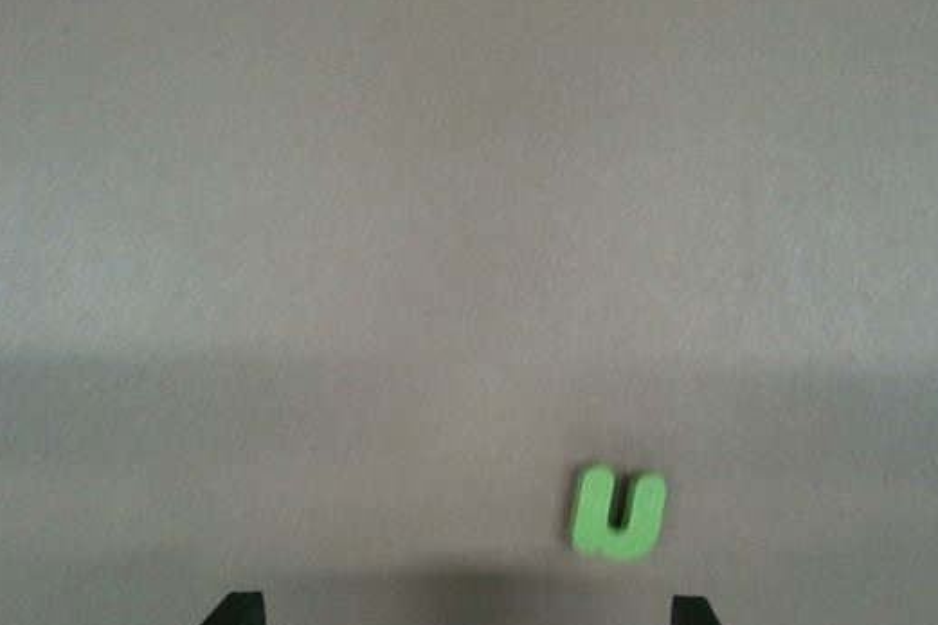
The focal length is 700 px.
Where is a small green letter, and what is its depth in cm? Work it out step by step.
Location: (627, 543)
Endpoints: (575, 506), (662, 520)
Apparent span = sqrt((662 - 575)**2 + (520 - 506)**2) = 88 px
True span ~ 2.4 cm
Distance = focal length * true span / apparent span = 700 * 2.4 / 88 = 19.1 cm
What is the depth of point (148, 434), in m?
0.19
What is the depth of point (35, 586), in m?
0.19
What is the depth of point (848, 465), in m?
0.20
